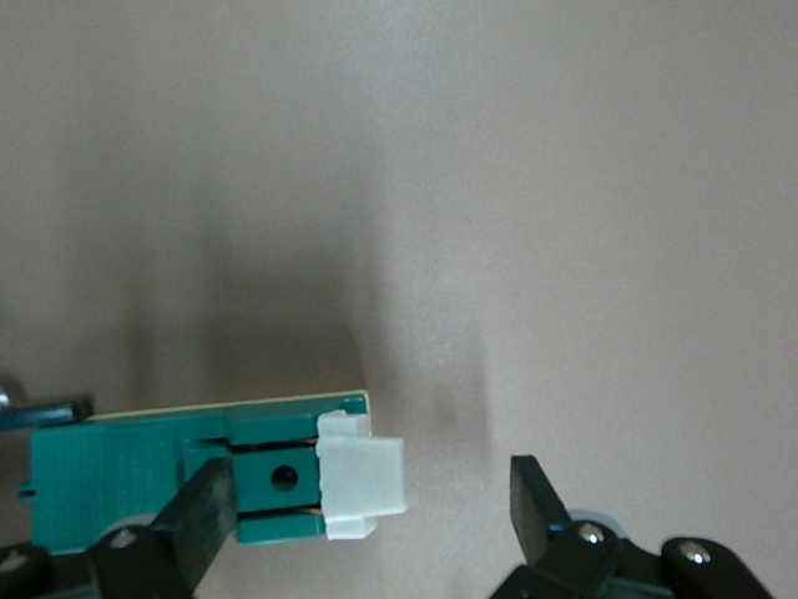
Seen from the camera, does reaching the load switch located at column 151, row 462 from its right put the hand between the white lever located at column 360, row 479 and the load switch located at column 151, row 462? yes
After a horizontal flip (left swapped with right), which half of the image would the load switch located at column 151, row 462 be in, right or left? right
